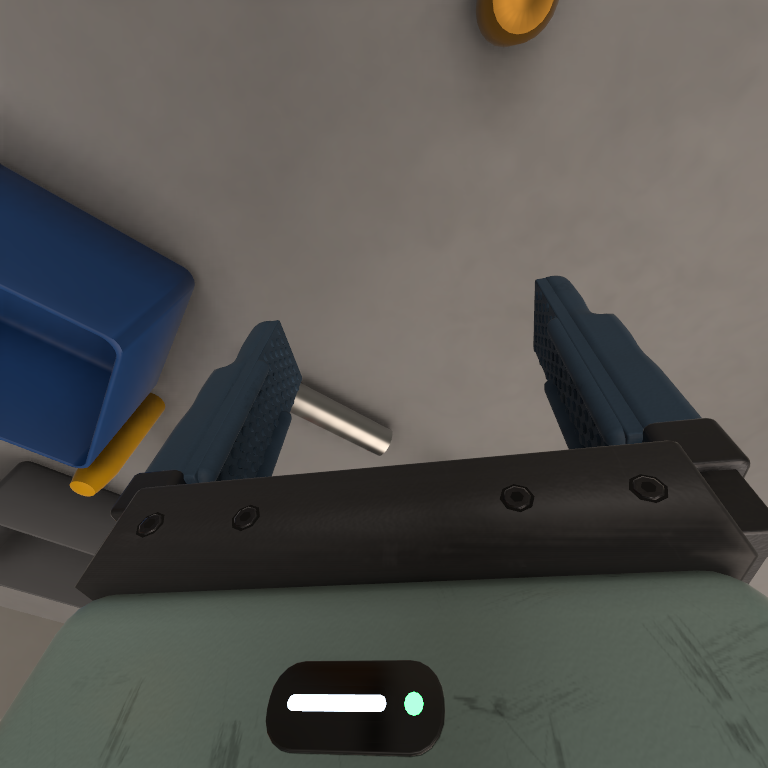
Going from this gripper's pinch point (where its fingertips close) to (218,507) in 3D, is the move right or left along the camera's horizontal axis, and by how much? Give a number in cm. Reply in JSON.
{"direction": "left", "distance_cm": 3.7}

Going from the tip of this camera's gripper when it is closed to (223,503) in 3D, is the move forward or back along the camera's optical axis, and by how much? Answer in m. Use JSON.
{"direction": "back", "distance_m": 0.082}

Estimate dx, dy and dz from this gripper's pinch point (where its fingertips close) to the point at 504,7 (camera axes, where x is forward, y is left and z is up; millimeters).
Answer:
(8, -39, 130)

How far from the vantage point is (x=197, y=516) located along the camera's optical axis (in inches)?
2.71

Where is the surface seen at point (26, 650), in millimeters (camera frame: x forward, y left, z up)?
(1277, 1129, -841)

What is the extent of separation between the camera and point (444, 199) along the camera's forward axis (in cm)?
23.3

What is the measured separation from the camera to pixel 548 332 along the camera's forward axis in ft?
0.378

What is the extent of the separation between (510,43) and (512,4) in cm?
1.2

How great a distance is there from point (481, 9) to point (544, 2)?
2.6cm

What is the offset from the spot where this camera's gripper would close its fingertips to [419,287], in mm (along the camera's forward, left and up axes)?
(114, -15, 45)

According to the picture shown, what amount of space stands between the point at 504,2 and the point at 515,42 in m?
0.014

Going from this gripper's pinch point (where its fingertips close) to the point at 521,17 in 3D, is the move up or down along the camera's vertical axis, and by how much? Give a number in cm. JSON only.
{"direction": "up", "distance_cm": 12.8}

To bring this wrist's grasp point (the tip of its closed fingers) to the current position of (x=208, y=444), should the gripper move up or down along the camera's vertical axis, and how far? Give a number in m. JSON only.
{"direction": "down", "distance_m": 0.034}

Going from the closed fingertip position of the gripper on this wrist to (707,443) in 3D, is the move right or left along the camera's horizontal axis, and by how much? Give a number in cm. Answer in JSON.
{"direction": "right", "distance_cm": 4.7}

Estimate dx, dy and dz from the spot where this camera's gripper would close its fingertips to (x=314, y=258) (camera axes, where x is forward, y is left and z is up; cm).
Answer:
(10.7, 5.3, 6.1)

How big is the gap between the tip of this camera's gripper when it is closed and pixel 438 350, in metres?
0.147

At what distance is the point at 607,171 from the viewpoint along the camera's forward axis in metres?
0.219

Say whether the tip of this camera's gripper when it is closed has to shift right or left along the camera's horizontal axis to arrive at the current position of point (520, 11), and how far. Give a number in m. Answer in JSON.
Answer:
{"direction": "right", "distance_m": 0.046}

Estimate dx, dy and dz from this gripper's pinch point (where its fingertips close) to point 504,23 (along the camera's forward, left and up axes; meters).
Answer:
(0.011, -0.040, 0.127)

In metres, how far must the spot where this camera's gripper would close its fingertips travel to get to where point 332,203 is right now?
0.128
